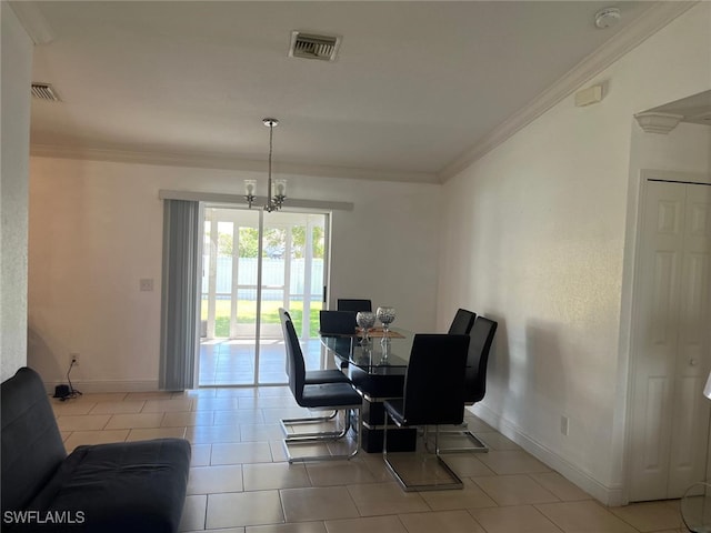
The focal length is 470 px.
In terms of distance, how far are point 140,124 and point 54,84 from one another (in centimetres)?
80

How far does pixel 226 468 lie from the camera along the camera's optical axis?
3.08m

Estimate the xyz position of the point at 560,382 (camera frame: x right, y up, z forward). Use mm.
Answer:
(1397, -791, 3180)

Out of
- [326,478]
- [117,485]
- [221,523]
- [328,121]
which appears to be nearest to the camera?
[117,485]

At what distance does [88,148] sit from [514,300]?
13.8 feet

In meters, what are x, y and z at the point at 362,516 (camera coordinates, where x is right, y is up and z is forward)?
(0.04, -1.37, 2.54)

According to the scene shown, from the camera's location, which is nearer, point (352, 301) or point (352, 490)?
point (352, 490)

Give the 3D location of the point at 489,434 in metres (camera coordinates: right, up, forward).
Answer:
(1.12, -1.40, 3.89)

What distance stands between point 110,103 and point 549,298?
359 cm

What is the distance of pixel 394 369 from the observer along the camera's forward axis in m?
3.04

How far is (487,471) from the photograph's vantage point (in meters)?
3.19

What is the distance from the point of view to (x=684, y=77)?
232cm

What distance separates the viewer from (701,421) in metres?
2.81

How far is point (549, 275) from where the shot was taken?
336cm

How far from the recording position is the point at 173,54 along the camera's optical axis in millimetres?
2775

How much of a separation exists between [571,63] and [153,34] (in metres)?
2.48

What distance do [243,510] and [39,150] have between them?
3.91 m

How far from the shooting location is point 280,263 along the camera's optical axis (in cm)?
523

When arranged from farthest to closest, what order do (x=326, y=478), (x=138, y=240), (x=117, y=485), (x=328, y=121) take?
(x=138, y=240)
(x=328, y=121)
(x=326, y=478)
(x=117, y=485)

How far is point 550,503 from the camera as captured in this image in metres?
2.76

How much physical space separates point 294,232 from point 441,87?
2.58 m

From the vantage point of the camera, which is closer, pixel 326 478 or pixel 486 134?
pixel 326 478

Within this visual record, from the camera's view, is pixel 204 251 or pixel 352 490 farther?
pixel 204 251
